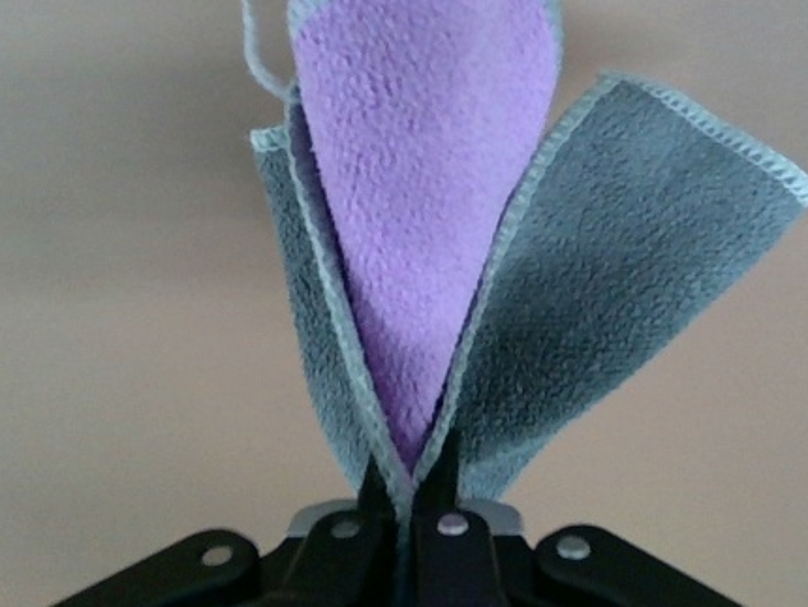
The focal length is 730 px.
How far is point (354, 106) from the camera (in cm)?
15.6
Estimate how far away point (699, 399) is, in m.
0.391
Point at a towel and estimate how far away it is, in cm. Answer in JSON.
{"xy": [485, 271], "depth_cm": 17.9}
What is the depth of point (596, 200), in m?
0.193
